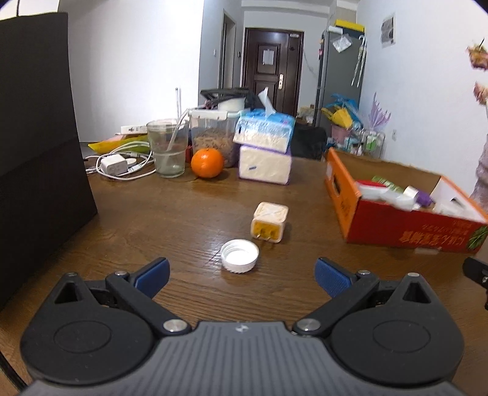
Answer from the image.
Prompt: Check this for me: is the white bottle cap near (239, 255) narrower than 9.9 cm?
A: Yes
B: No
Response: A

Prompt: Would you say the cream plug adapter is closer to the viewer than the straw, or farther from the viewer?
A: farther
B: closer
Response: B

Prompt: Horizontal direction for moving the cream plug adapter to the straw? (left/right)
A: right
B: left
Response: B

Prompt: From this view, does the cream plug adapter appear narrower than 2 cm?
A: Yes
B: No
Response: B

